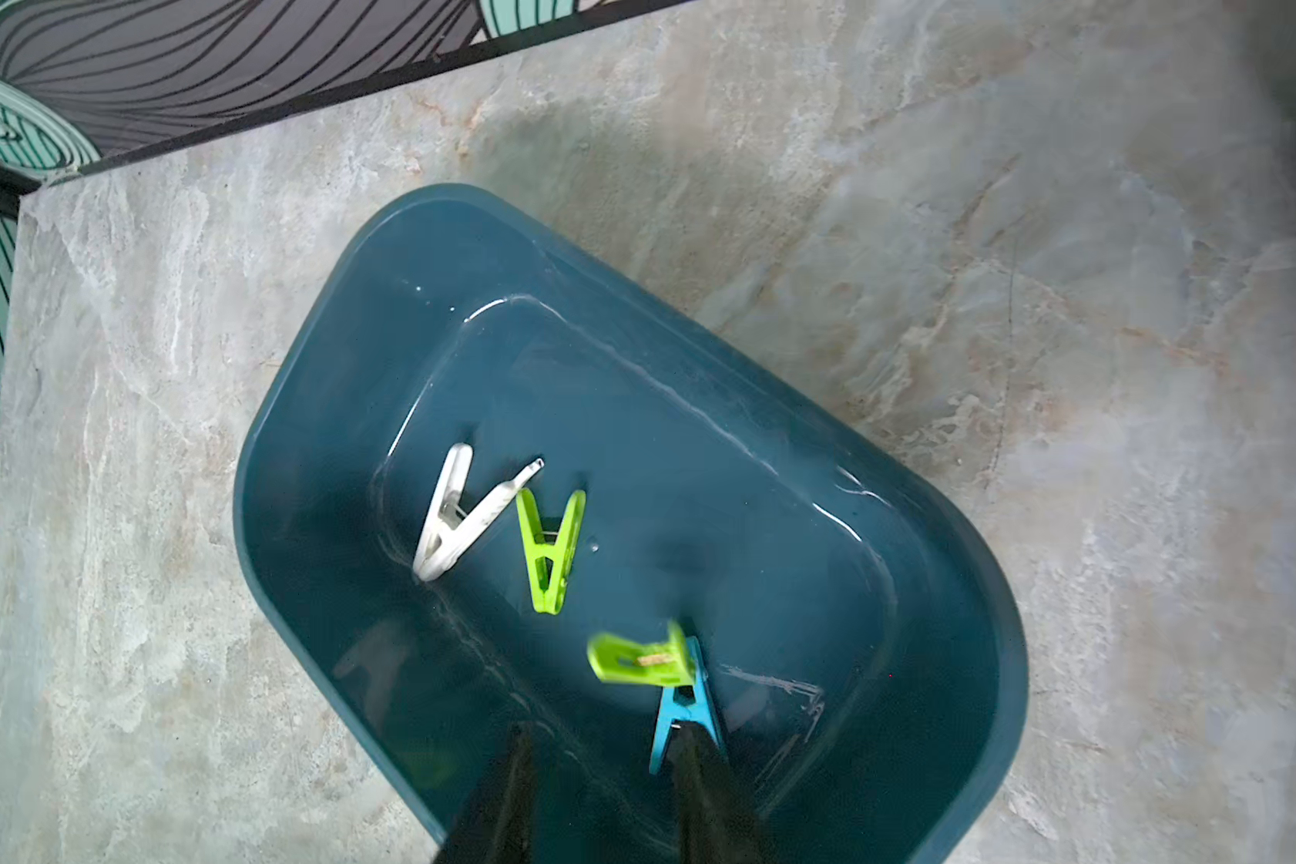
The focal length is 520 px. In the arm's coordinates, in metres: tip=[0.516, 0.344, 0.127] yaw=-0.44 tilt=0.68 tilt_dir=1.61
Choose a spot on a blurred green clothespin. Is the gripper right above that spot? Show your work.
Blurred green clothespin: pixel (633, 660)
Going straight down, the gripper lands at: (689, 640)
Gap right in the picture ~ -0.021 m
Gap up in the picture ~ -0.009 m
Picture right, in the arm's axes = (cos(yaw), sin(yaw)) = (cos(-0.44), sin(-0.44)) = (0.905, -0.426)
Picture up, in the arm's axes = (-sin(yaw), cos(yaw)) = (0.426, 0.905)
Move = gap right * picture right + gap up * picture up = -0.021 * (0.905, -0.426) + (-0.009) * (0.426, 0.905) = (-0.023, 0.001) m
Goal = tip + move = (0.516, 0.344) + (-0.023, 0.001) = (0.493, 0.345) m
Length of the move = sqrt((-0.023)**2 + 0.001**2) = 0.023 m
Lined up (within 0.02 m)? 0.023 >= 0.02, so no
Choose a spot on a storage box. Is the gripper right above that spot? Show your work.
Storage box: pixel (337, 361)
Going straight down, the gripper lands at: (689, 640)
Gap right in the picture ~ -0.144 m
Gap up in the picture ~ 0.105 m
Picture right, in the arm's axes = (cos(yaw), sin(yaw)) = (cos(-0.44), sin(-0.44)) = (0.905, -0.426)
Picture up, in the arm's axes = (-sin(yaw), cos(yaw)) = (0.426, 0.905)
Move = gap right * picture right + gap up * picture up = -0.144 * (0.905, -0.426) + 0.105 * (0.426, 0.905) = (-0.086, 0.156) m
Goal = tip + move = (0.516, 0.344) + (-0.086, 0.156) = (0.430, 0.500) m
Length of the move = sqrt((-0.086)**2 + 0.156**2) = 0.178 m
Lined up (within 0.02 m)? 0.178 >= 0.02, so no
